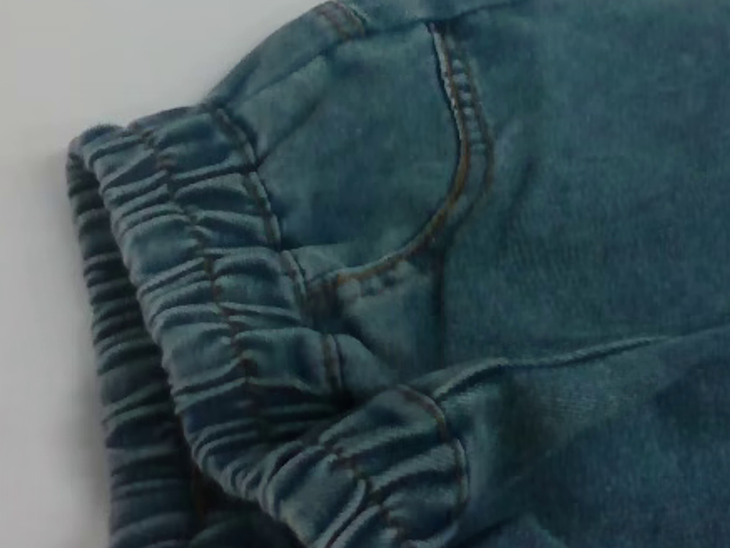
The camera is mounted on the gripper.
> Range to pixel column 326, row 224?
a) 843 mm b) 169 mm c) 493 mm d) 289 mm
d
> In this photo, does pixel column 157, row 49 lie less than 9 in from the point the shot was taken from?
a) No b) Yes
a
